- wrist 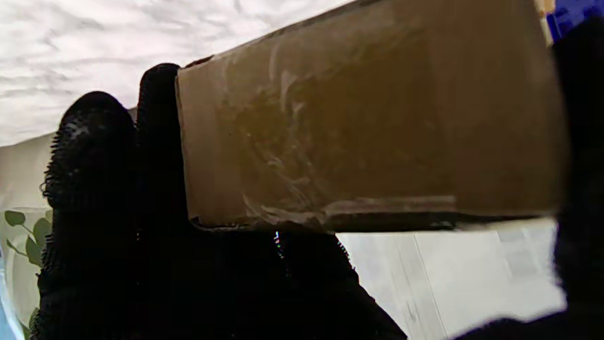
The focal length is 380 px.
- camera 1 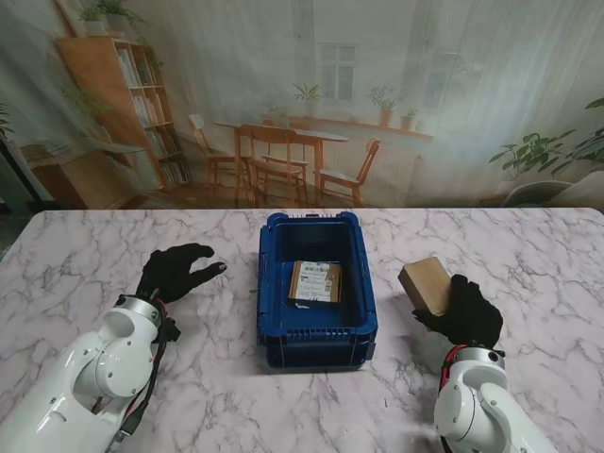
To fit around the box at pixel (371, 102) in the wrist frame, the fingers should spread 4.3 centimeters.
